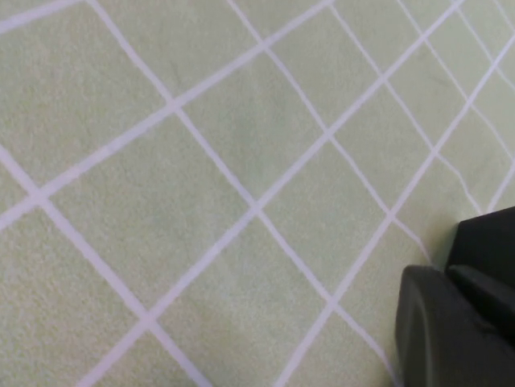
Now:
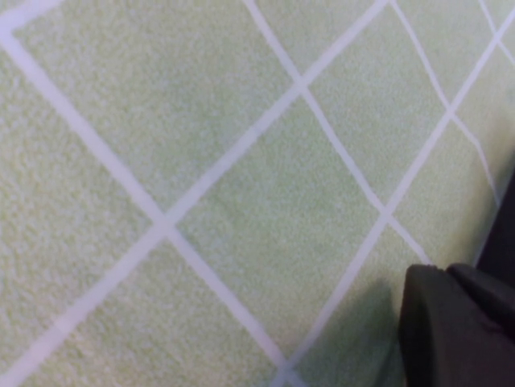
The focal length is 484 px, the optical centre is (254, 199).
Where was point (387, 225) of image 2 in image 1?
[333, 312]
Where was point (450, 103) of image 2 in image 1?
[390, 209]
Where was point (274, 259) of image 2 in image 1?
[235, 342]
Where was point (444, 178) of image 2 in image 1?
[387, 270]
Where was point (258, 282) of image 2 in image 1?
[222, 360]
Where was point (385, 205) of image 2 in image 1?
[331, 295]
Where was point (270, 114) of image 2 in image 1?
[231, 232]
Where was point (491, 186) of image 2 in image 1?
hidden
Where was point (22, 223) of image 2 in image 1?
[51, 322]
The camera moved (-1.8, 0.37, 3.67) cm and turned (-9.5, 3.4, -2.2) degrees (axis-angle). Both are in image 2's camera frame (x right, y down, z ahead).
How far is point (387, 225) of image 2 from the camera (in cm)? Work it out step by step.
Match in image 1: (333, 312)
Lens distortion: small
Corrected for the turn = (333, 312) rotated by (9.5, -3.4, 2.2) degrees = (299, 232)
Disparity in x = 299 - 387 = -88 px
Pixels from centre = 299 - 254 = 45 px
Depth = (focal length × move right - pixels from centre × move ahead) / disparity = (484 × (-1.8) - 45 × 3.67) / (-88) = (-871.2 - 165.15) / (-88) = -1036.35 / (-88) = 11.8 cm
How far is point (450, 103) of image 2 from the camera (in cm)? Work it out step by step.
Match in image 1: (390, 209)
Lens distortion: small
Corrected for the turn = (390, 209) rotated by (9.5, -3.4, 2.2) degrees = (362, 133)
Disparity in x = 362 - 450 = -88 px
Pixels from centre = 362 - 254 = 108 px
Depth = (focal length × move right - pixels from centre × move ahead) / disparity = (484 × (-1.8) - 108 × 3.67) / (-88) = (-871.2 - 396.36) / (-88) = -1267.56 / (-88) = 14.4 cm
